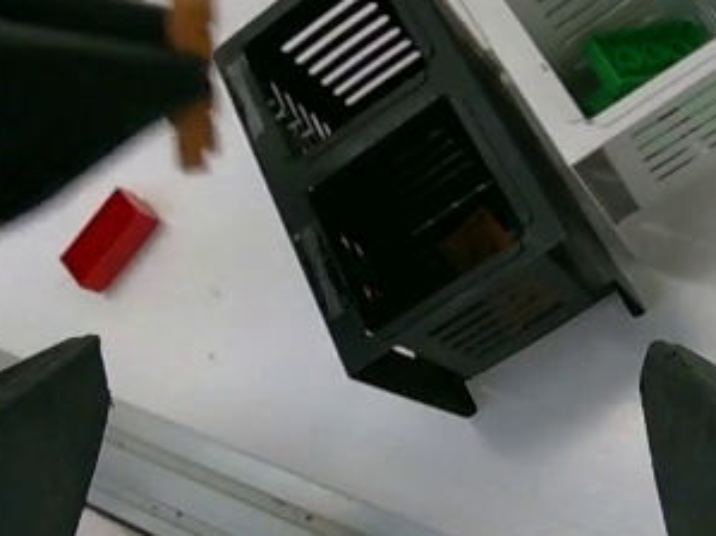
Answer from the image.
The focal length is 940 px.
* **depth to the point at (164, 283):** 61 cm
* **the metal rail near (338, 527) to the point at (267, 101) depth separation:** 7 cm
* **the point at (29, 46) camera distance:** 28 cm
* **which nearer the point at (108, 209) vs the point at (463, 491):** the point at (463, 491)
